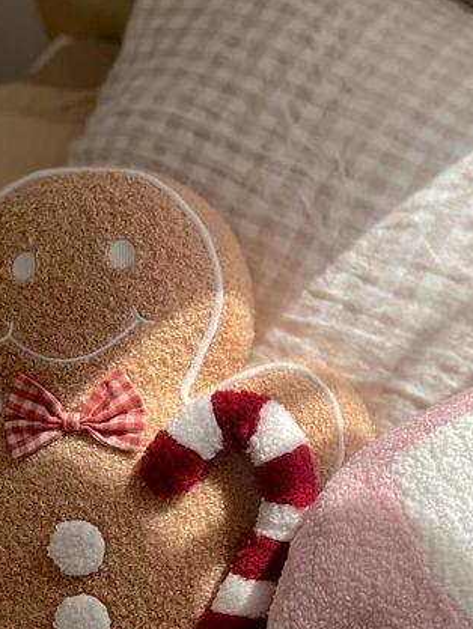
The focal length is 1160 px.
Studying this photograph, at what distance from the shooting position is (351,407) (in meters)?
0.95

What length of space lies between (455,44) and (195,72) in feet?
0.80

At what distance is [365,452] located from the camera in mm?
844

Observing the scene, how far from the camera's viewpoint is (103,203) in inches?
37.9

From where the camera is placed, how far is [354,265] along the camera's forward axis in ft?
3.36

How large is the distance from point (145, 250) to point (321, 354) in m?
0.19

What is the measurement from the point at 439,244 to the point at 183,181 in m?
0.25

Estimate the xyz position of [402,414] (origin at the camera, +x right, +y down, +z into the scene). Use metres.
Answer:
(0.14, 0.09, 0.99)

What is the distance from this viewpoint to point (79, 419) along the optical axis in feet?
2.99

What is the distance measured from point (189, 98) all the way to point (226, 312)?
10.1 inches

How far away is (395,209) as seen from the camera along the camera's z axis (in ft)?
3.36

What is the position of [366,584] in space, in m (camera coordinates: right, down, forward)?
(0.09, 0.18, 0.75)

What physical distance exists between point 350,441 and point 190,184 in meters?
0.31

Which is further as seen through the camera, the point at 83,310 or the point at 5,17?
the point at 5,17

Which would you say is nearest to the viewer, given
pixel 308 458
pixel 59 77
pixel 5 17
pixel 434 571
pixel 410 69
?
pixel 434 571

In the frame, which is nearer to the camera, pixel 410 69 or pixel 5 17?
pixel 410 69

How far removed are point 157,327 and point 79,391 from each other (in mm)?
81

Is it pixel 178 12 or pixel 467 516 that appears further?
pixel 178 12

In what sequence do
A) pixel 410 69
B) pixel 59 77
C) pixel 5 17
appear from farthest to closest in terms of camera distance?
1. pixel 5 17
2. pixel 59 77
3. pixel 410 69

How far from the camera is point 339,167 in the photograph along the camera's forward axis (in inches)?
41.4

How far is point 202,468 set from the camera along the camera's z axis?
0.89 metres

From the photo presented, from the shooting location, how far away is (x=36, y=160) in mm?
1415

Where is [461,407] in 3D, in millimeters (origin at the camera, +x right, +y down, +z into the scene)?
(165, 67, 839)
